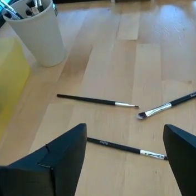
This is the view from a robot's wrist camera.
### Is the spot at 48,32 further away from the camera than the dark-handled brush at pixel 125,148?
Yes.

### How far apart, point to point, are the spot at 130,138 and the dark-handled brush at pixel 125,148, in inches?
About 0.7 inches, straight-line.

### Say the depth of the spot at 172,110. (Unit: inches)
About 10.2 inches.

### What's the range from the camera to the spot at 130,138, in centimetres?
I'd say 24.6 centimetres.

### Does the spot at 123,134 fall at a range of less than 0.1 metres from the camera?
No.

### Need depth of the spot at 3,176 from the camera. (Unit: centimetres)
3.7 centimetres from the camera.

